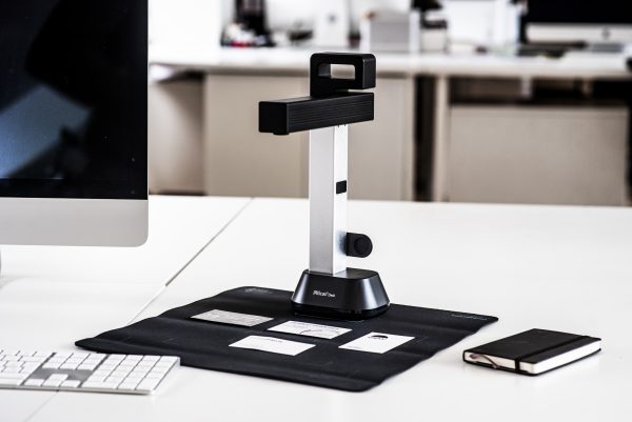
Seen from the camera, the silver metal column at (328,200) lies at a depth of 6.0ft.
Seen from the camera, the black notebook at (533,352) lies at a depth of 5.5ft.
Seen from the camera, the black plastic housing at (315,113) lies at a depth of 5.7ft.
